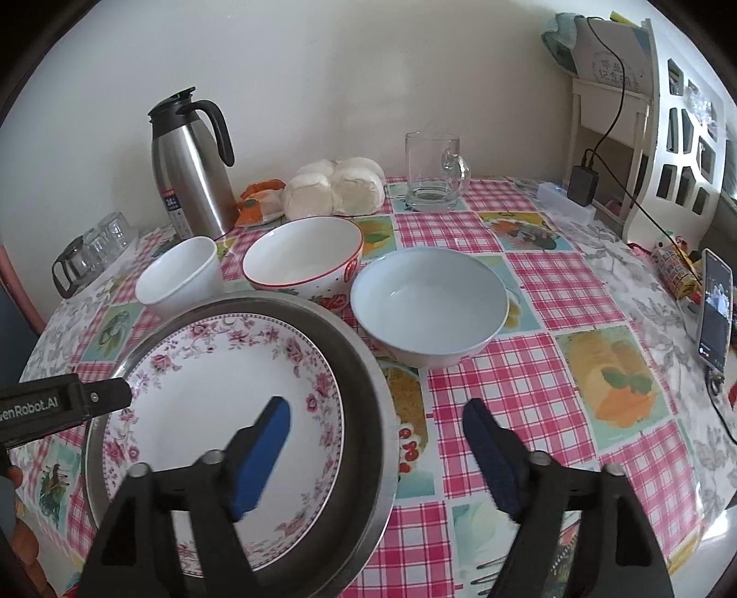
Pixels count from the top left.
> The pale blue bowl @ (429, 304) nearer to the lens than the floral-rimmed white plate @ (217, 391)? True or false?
False.
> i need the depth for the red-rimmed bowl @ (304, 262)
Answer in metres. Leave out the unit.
0.291
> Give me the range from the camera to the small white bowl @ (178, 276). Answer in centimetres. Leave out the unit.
29.8
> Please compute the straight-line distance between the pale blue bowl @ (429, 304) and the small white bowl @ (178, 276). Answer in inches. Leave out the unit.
12.1
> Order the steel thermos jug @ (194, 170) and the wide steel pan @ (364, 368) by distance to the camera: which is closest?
wide steel pan
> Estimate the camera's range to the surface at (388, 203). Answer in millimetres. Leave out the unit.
427
